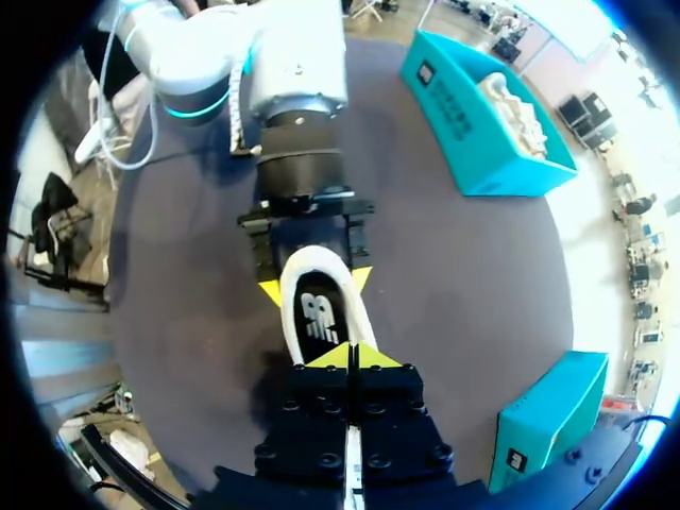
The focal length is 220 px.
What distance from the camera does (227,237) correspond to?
263mm

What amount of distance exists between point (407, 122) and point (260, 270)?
36.3cm

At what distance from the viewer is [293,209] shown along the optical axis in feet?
0.636

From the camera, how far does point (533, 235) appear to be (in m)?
0.367

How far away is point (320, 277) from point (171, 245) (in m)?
0.234

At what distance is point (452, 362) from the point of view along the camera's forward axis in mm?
285

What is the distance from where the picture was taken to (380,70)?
1.268 feet

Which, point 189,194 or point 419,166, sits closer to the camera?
point 189,194

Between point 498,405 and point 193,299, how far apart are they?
0.528 meters

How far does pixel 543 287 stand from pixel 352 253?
0.425 meters

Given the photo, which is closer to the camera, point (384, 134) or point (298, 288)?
point (298, 288)

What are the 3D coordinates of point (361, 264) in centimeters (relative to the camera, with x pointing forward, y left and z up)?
(23.2, -0.7, -0.3)

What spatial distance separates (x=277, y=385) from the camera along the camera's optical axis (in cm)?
24.1

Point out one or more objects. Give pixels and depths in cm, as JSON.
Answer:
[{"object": "black insole", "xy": [316, 319], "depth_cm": 22.5}]

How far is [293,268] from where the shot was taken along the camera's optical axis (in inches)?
6.49

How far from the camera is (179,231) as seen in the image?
250 mm

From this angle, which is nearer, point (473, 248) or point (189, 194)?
point (189, 194)

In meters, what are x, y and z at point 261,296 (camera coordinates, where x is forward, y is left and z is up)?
(0.259, 0.115, -0.044)
